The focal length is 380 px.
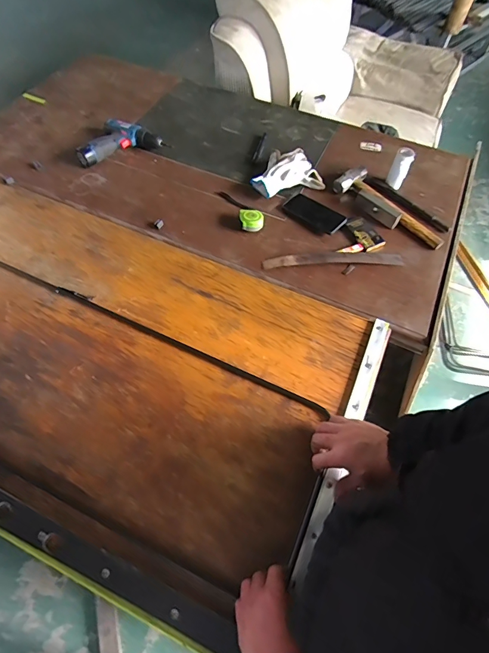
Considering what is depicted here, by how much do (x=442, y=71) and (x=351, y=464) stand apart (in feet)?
6.488

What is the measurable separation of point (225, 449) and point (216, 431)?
0.035m

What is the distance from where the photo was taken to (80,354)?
30.20 inches

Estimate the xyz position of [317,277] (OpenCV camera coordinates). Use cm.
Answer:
(16.5, -11.1, 85.4)

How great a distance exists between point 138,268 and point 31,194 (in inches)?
15.26

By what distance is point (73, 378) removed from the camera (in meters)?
0.741

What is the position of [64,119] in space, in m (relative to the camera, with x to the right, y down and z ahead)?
(-0.546, -0.625, 1.145)

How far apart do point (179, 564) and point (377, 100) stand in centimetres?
213.2

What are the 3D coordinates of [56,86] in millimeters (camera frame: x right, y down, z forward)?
(-629, -800, 1265)

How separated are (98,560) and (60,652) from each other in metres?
0.848

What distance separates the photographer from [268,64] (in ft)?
4.549

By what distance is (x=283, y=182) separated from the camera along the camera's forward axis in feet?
3.254

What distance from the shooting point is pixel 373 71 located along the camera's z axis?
184.8cm

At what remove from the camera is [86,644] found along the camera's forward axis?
1.121m

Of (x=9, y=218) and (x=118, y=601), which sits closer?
(x=118, y=601)

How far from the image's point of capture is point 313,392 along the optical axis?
0.732m

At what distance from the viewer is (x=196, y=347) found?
2.560ft

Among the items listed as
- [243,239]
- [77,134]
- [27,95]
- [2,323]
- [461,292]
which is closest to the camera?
[2,323]

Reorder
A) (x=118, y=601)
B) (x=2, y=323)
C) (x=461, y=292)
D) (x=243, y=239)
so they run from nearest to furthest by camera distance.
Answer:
(x=118, y=601), (x=2, y=323), (x=243, y=239), (x=461, y=292)

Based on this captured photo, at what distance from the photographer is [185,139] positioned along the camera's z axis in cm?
112.0

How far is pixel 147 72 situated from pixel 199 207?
66.2 cm

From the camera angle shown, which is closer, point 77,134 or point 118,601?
point 118,601
